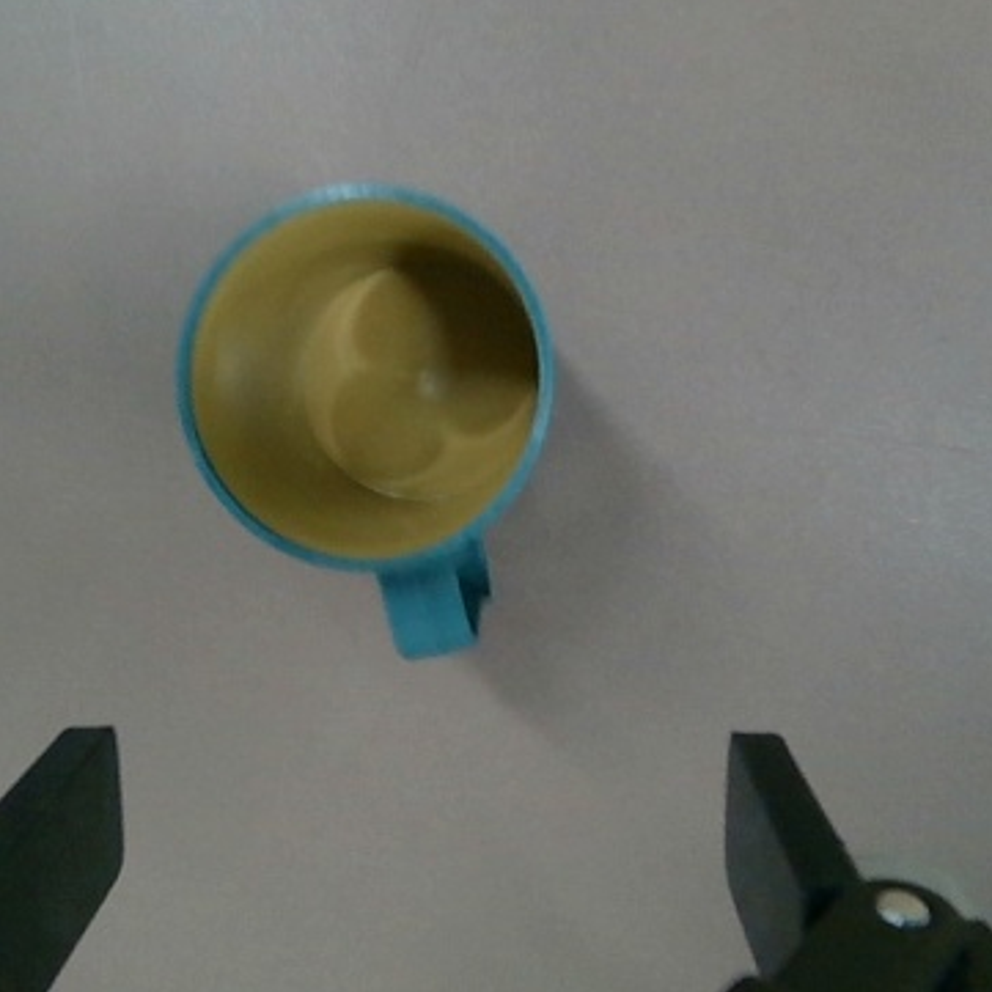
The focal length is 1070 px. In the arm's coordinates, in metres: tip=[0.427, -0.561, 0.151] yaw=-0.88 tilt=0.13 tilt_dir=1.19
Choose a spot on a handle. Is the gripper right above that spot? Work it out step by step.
Handle: at (435, 600)
Going straight down, the gripper lands at: (491, 614)
Offset right in the image ≈ -0.007 m
Offset up in the image ≈ 0.016 m
Image right, in the arm's axes = (cos(yaw), sin(yaw)) = (cos(-0.88), sin(-0.88)) = (0.637, -0.771)
Image up, in the arm's axes = (-sin(yaw), cos(yaw)) = (0.771, 0.637)
Move = offset right · image right + offset up · image up = -0.007 · (0.637, -0.771) + 0.016 · (0.771, 0.637) = (0.008, 0.016) m
Goal = tip + move = (0.427, -0.561) + (0.008, 0.016) = (0.435, -0.545) m
Length of the move = √(0.008² + 0.016²) = 0.018 m
Lined up (within 0.02 m)? 0.018 < 0.02, so yes
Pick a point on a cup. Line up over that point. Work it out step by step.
Cup: at (366, 353)
Going straight down, the gripper lands at: (491, 614)
Offset right in the image ≈ -0.036 m
Offset up in the image ≈ 0.079 m
Image right, in the arm's axes = (cos(yaw), sin(yaw)) = (cos(-0.88), sin(-0.88)) = (0.637, -0.771)
Image up, in the arm's axes = (-sin(yaw), cos(yaw)) = (0.771, 0.637)
Move = offset right · image right + offset up · image up = -0.036 · (0.637, -0.771) + 0.079 · (0.771, 0.637) = (0.038, 0.078) m
Goal = tip + move = (0.427, -0.561) + (0.038, 0.078) = (0.465, -0.483) m
Length of the move = √(0.038² + 0.078²) = 0.087 m
Lined up before the move (within 0.02 m)? 0.087 ≥ 0.02, so no
